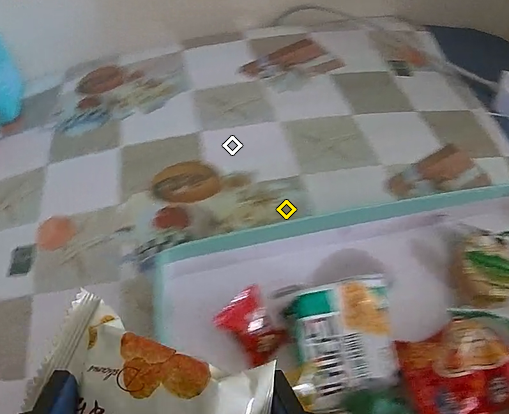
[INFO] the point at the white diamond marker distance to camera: 307 mm.
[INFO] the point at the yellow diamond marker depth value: 270 mm.
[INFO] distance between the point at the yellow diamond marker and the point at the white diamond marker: 72 mm.
